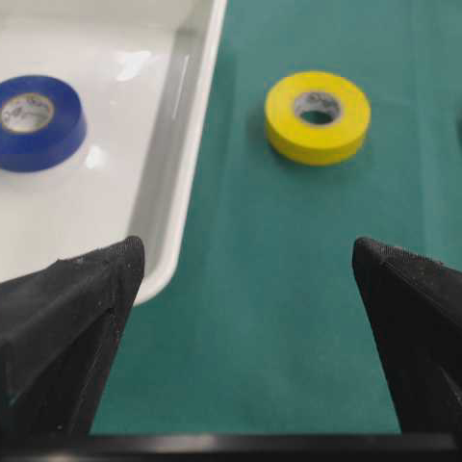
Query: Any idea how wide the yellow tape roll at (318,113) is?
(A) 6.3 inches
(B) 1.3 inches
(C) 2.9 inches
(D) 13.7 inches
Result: C
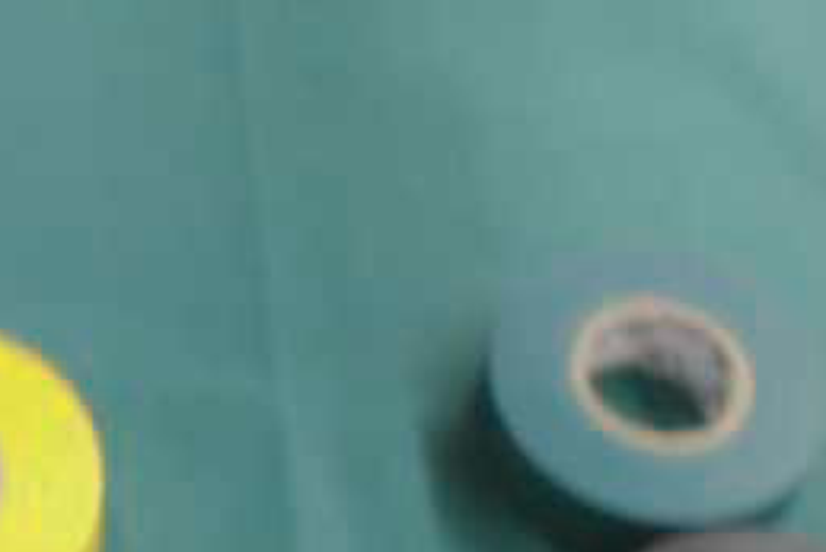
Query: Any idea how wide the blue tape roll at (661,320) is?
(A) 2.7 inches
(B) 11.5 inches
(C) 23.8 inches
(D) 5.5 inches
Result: A
